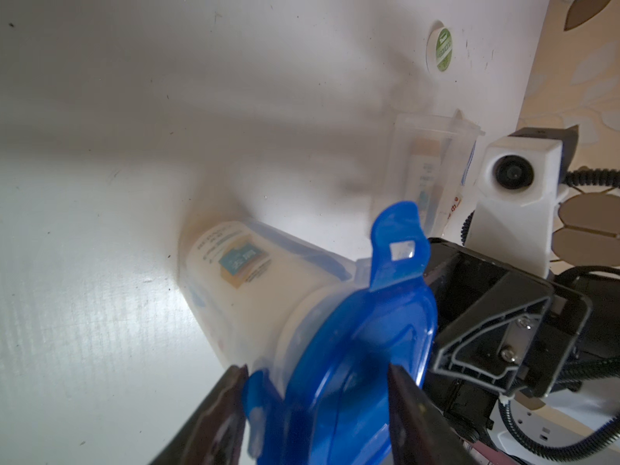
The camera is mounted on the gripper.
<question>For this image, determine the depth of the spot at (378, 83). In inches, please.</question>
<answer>10.1 in.</answer>
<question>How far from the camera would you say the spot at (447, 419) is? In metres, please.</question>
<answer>It's about 0.463 m away.</answer>
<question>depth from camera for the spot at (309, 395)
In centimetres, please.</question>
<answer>Close to 7.7 cm.</answer>
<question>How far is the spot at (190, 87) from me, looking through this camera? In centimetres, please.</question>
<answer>15.7 cm, roughly.</answer>
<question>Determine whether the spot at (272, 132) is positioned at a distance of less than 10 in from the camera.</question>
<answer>yes</answer>
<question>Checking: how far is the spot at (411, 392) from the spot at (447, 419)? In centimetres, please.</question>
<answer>Somewhere around 52.1 cm.</answer>
